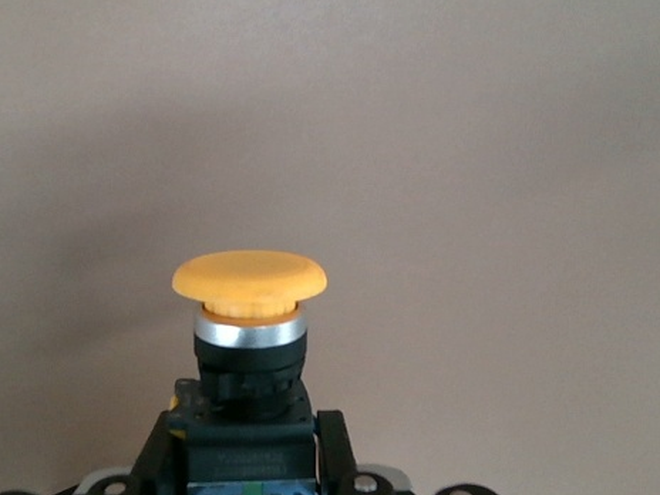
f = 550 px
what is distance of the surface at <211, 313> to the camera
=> 126 millimetres.
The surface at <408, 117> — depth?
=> 401 millimetres.
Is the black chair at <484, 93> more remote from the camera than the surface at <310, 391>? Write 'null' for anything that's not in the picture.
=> null
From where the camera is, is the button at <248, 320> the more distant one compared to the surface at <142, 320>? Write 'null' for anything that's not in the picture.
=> Nope.
